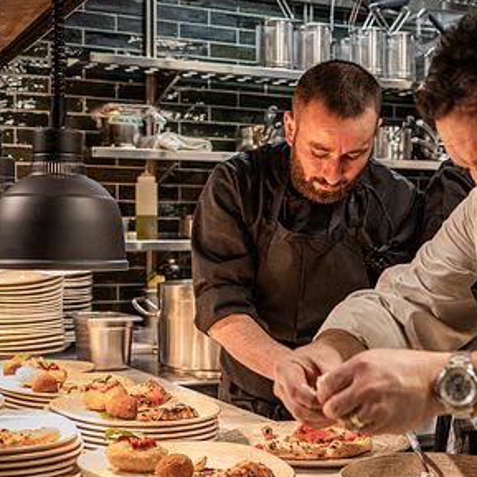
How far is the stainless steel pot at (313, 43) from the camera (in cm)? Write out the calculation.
Opposite edges: (309, 22), (309, 68)
Real size ~ 25.9 cm
Apparent size = 68 - 22 = 46 px
Focal length ~ 960 px
Distance = focal length * real size / apparent size = 960 * 25.9 / 46 = 540.5 cm
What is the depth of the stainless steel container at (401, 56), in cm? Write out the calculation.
Opposite edges: (399, 31), (399, 80)
Real size ~ 28.7 cm
Apparent size = 80 - 31 = 49 px
Distance = focal length * real size / apparent size = 960 * 28.7 / 49 = 562.3 cm
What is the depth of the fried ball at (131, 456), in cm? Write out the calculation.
Opposite edges: (104, 453), (166, 453)
Real size ~ 12.3 cm
Apparent size = 166 - 104 = 62 px
Distance = focal length * real size / apparent size = 960 * 12.3 / 62 = 190.5 cm
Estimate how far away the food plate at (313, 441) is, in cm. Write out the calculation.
Opposite edges: (240, 429), (402, 450)
Real size ~ 38.7 cm
Apparent size = sqrt((402 - 240)**2 + (450 - 429)**2) = 163 px
Distance = focal length * real size / apparent size = 960 * 38.7 / 163 = 227.9 cm
